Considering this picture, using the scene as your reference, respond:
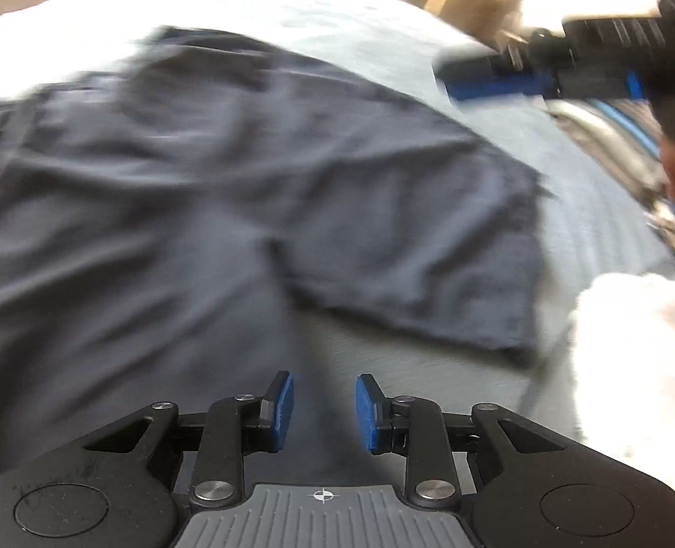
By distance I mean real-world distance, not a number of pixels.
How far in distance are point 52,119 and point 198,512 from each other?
1.100ft

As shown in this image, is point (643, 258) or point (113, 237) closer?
point (113, 237)

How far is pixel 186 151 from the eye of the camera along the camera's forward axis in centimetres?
24.1

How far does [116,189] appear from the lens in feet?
0.69

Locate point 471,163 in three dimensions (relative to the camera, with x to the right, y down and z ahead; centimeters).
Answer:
(14.2, -11.9, 36.9)

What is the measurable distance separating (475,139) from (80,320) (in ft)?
1.41

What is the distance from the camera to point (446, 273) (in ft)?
0.87

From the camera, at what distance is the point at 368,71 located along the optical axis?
42.9 cm

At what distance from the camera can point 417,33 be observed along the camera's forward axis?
0.64 m

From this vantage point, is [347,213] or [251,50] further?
[251,50]

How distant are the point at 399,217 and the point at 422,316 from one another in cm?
8.4

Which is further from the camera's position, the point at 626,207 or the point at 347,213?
the point at 626,207

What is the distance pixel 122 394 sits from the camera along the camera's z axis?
15.0 centimetres

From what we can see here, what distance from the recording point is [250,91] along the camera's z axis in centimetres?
30.8

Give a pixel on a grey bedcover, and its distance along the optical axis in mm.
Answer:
(588, 226), 427 mm

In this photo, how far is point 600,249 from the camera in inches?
16.17

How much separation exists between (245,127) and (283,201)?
0.08 meters

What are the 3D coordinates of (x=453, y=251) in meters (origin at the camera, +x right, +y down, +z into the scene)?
(0.091, -0.019, 0.283)
